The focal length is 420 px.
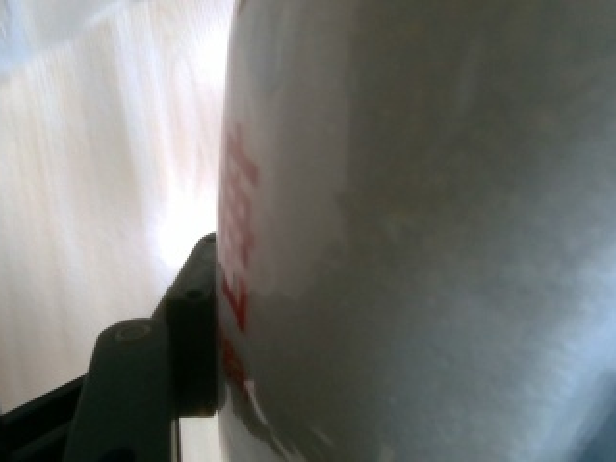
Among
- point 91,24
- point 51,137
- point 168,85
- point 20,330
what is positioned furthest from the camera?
point 168,85

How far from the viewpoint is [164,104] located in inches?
9.82

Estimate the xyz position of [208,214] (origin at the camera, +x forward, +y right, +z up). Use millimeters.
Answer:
(263, -63, 10)

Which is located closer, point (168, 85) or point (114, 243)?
point (114, 243)

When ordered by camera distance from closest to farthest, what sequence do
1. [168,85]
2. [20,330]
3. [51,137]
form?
1. [20,330]
2. [51,137]
3. [168,85]

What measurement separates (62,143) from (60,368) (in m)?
0.092

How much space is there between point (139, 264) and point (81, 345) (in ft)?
0.161

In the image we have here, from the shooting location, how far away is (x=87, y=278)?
6.65 inches

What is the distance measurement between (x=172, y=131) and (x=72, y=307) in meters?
0.128

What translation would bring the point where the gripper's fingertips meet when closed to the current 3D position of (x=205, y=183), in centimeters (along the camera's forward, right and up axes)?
(15.6, -7.1, 3.9)

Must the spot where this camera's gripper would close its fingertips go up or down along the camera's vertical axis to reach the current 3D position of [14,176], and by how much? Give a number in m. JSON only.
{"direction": "up", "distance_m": 0.029}

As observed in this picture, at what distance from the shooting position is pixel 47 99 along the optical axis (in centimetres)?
17.0

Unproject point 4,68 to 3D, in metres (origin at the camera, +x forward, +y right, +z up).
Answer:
(0.155, -0.117, 0.063)

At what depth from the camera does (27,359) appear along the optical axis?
139 millimetres

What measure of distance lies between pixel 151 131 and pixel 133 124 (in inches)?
0.52

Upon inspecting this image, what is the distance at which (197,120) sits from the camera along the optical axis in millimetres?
280

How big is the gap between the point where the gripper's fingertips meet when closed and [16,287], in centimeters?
11.0

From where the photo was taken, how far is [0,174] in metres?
0.144

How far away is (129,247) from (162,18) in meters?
0.166

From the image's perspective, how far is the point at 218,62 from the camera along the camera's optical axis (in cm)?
33.1

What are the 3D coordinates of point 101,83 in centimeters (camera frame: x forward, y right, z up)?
(20.2, -10.3, 7.3)

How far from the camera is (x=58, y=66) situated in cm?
18.0

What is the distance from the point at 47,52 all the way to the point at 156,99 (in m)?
0.071

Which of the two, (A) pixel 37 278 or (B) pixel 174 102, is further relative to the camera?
(B) pixel 174 102

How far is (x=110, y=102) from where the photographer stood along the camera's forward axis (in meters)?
0.206

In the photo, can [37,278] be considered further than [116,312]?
No
